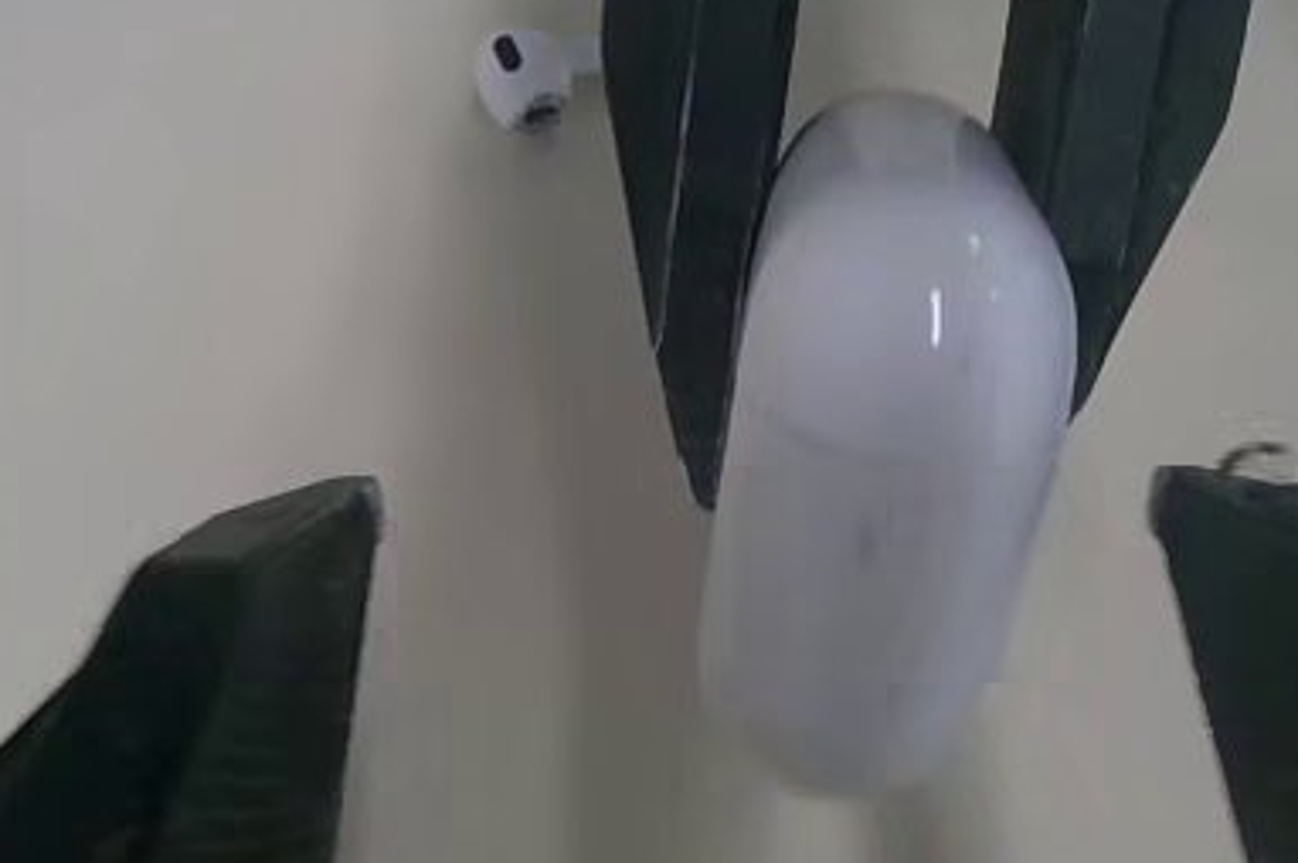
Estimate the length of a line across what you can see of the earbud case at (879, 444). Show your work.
True span ≈ 2.1 cm
Endpoints: (729, 423), (1055, 470)
Span in pixels = √((1055 - 729)² + (470 - 423)²) = 329 px
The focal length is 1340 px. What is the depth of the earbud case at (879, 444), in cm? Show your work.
Depth = focal length × true span / span in pixels = 1340 × 2.1 / 329 = 8.6 cm
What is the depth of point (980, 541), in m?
0.082
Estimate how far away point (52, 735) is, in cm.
6.7
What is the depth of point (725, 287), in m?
0.105
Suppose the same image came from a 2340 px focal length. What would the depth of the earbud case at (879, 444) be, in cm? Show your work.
Depth = focal length × true span / span in pixels = 2340 × 2.1 / 329 = 14.9 cm
